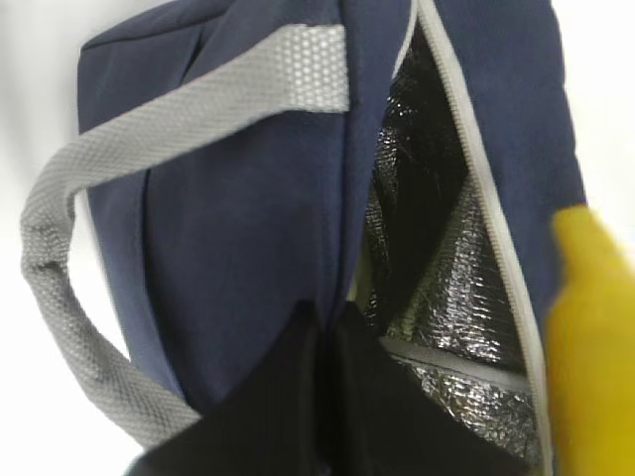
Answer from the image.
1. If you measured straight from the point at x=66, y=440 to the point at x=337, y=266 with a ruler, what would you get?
Somewhere around 24.5 cm.
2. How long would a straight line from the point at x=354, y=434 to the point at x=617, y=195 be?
44.8 cm
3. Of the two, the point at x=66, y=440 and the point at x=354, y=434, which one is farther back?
That's the point at x=66, y=440.
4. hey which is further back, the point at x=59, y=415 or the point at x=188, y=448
The point at x=59, y=415 is deeper.
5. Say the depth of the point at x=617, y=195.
Roughly 43.4 cm.
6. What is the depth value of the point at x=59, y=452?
It's roughly 27.2 cm from the lens.
